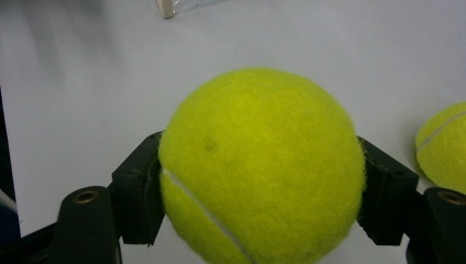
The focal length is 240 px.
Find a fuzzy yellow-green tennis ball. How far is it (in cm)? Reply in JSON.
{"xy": [261, 155], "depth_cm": 5.9}
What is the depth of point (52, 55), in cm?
21.6
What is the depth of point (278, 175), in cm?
5.8
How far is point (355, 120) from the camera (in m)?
0.20
